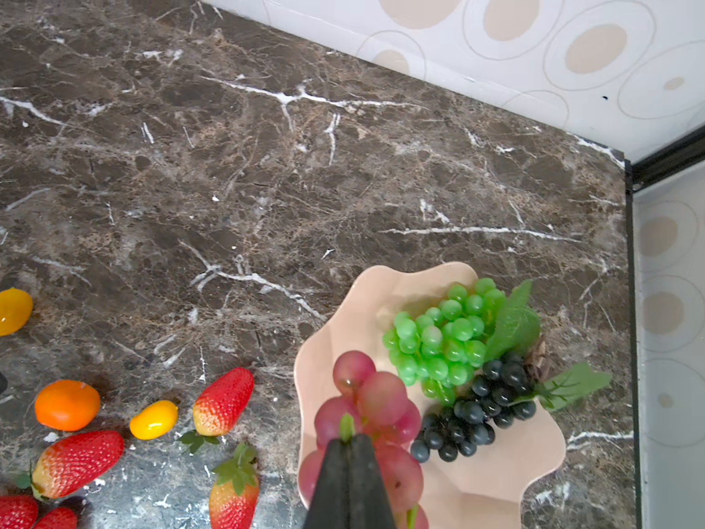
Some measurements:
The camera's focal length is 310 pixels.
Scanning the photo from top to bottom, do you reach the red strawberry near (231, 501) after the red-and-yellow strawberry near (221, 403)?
yes
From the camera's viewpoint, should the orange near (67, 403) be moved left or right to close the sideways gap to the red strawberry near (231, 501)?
right
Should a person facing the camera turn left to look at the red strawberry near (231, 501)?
no
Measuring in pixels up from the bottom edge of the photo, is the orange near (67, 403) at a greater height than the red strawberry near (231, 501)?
yes
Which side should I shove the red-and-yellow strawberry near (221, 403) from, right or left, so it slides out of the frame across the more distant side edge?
left
